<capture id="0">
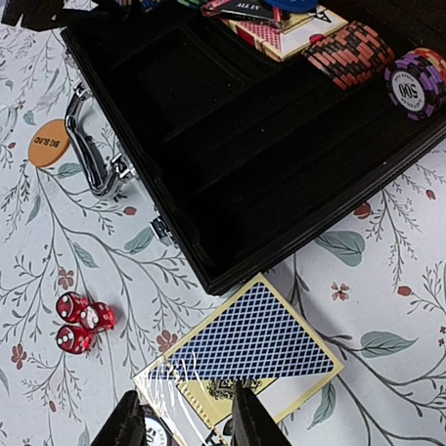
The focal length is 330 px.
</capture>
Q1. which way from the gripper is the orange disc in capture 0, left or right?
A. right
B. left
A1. B.

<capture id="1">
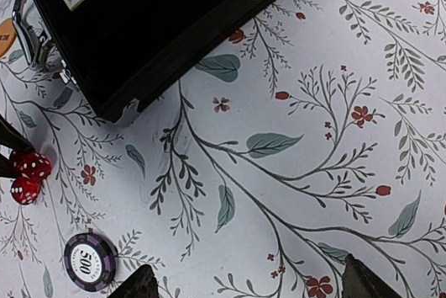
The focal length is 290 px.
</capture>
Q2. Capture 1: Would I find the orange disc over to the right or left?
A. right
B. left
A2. B.

